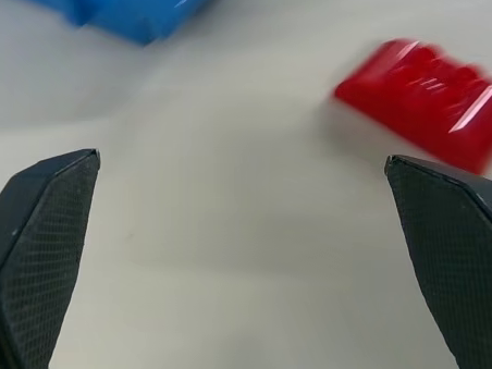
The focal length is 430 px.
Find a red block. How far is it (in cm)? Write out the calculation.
Pixel: (439, 102)
Opposite edges: (407, 138), (452, 61)
Apparent size = √((452 - 407)² + (138 - 61)²) = 89 px
Actual size ≈ 3.4 cm
Depth = focal length × actual size / apparent size = 430 × 3.4 / 89 = 16.4 cm
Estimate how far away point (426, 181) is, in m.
0.084
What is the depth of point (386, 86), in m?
0.162
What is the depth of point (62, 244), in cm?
7.7
